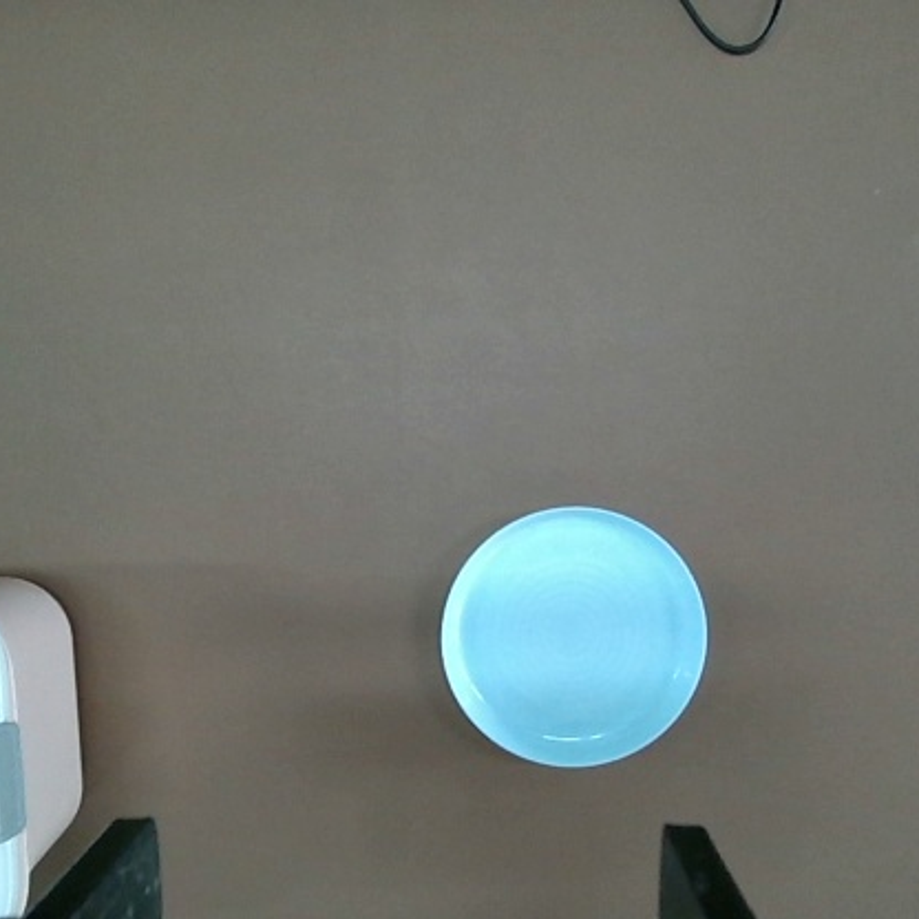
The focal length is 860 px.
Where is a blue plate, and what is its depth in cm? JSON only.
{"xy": [573, 641], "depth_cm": 61.0}
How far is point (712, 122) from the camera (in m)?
0.59
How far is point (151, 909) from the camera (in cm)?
15.0
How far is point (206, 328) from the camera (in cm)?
60.6
